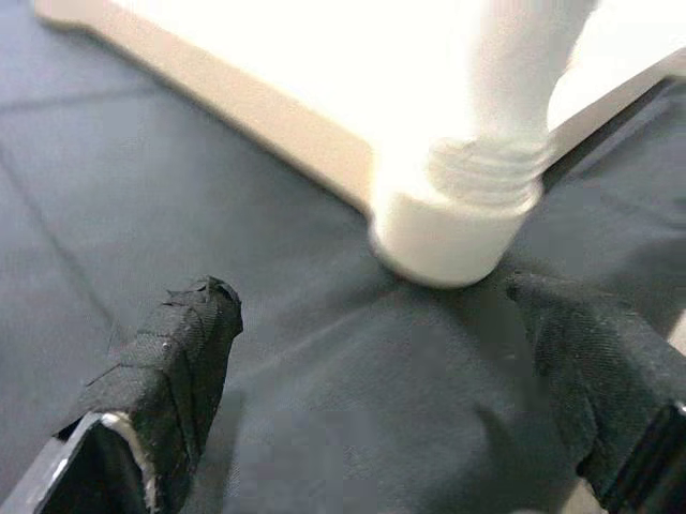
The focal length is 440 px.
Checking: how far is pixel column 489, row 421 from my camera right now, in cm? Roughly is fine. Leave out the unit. 13
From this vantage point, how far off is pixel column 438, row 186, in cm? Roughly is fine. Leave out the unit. 14
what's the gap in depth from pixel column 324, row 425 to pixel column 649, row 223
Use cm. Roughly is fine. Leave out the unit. 9
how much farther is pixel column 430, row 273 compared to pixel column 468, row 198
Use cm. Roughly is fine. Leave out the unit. 2
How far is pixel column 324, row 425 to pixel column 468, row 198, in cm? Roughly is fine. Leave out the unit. 8
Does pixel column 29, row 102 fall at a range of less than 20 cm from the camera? no
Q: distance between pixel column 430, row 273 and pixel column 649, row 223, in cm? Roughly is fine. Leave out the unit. 13
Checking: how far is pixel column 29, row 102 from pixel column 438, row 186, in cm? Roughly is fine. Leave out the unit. 24
